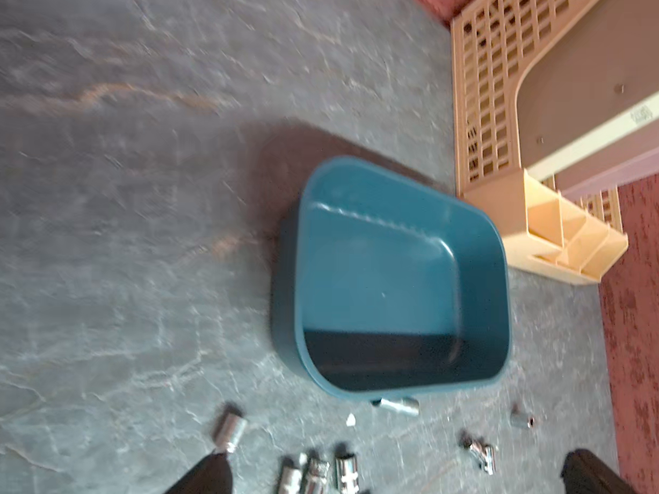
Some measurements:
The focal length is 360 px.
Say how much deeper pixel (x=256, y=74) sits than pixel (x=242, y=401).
6.0 cm.
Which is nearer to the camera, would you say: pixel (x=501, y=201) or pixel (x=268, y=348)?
Pixel (x=268, y=348).
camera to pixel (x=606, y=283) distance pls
68.8 cm.
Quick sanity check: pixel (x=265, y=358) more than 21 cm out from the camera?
Yep.
